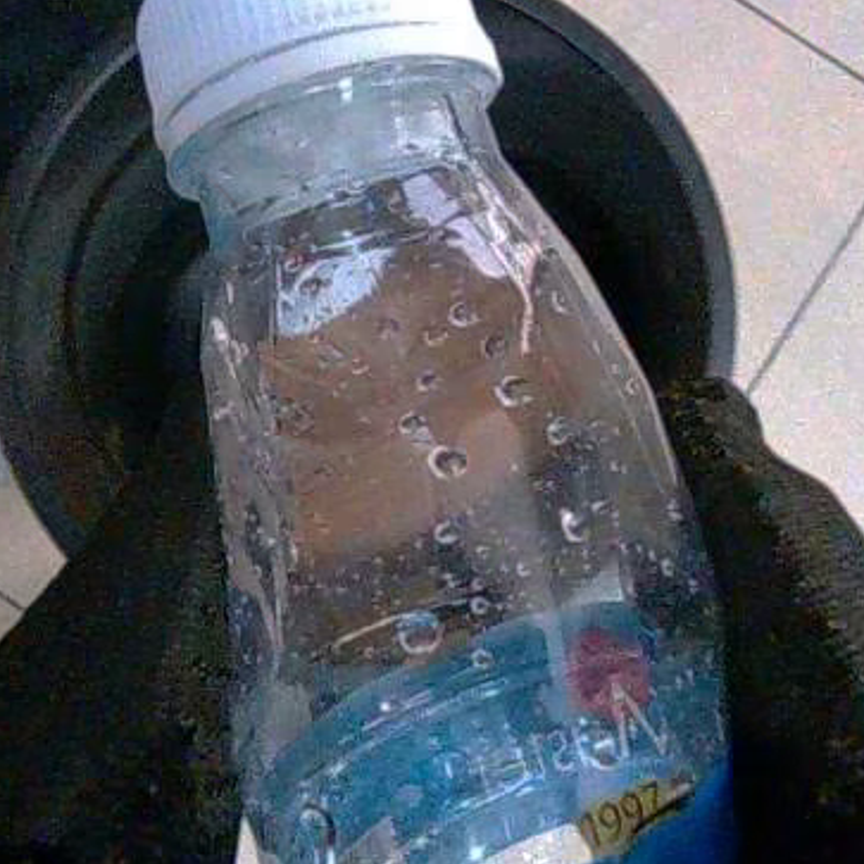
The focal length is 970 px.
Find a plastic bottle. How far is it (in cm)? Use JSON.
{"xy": [439, 505], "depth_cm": 7.1}
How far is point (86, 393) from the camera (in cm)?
37.1
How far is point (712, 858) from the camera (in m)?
0.063
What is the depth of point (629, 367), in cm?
8.2
